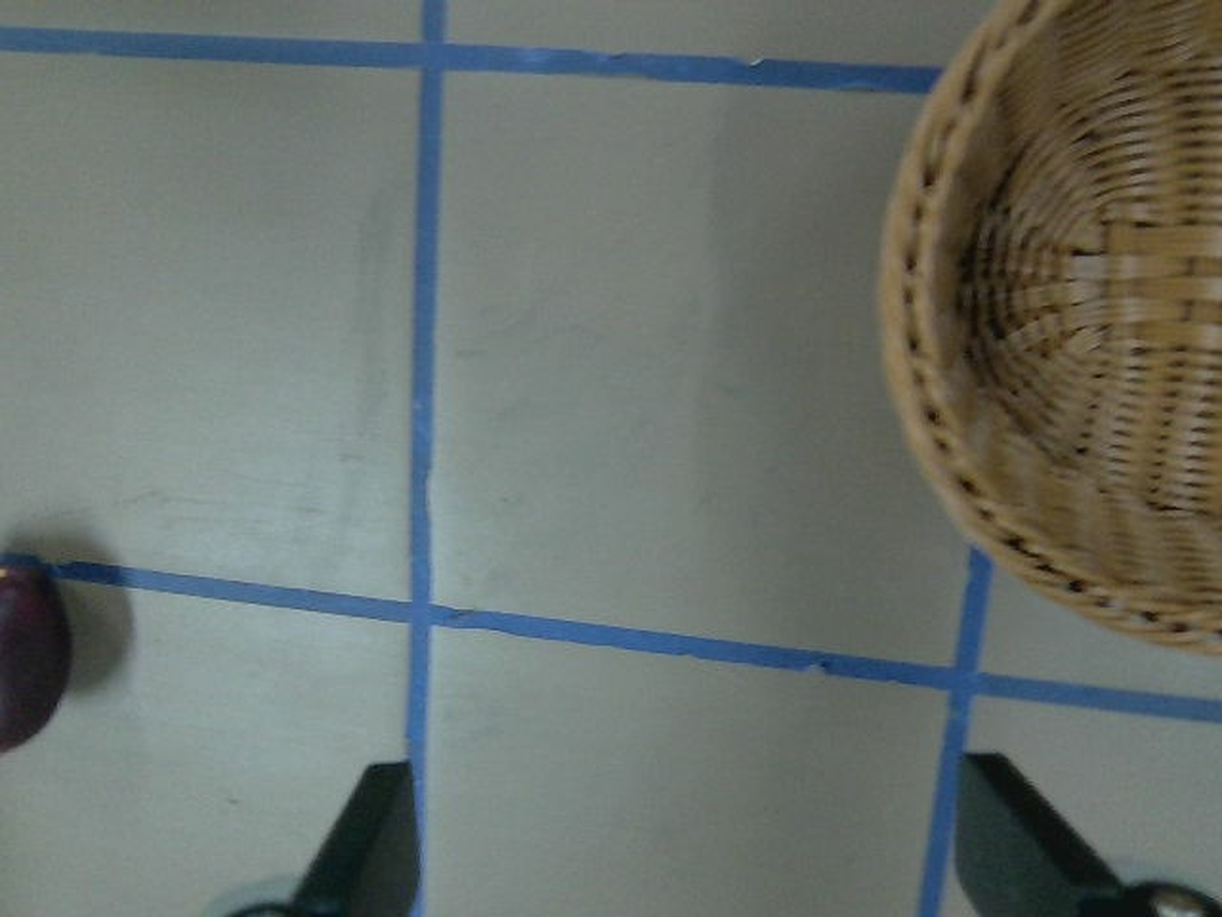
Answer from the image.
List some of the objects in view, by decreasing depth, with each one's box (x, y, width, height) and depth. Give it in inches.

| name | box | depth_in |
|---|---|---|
| dark red onion | [0, 565, 71, 188] | 16.0 |
| wicker basket | [880, 0, 342, 655] | 13.0 |

